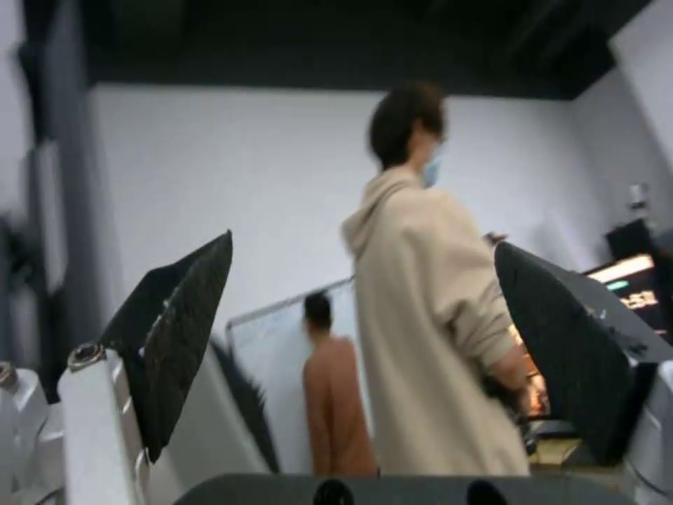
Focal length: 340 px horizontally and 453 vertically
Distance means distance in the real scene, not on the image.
From point <539, 224>, how far is point <485, 393>?
4.20 m
From point <402, 313>, how far is point <366, 32>?
3.81 m
From point <219, 148>, how far is point <290, 143>?
0.66 m
Which object, point <219, 148> or point <366, 32>, has more distance to the camera?
point <366, 32>
distance from camera to point <290, 143>?
3.25 m
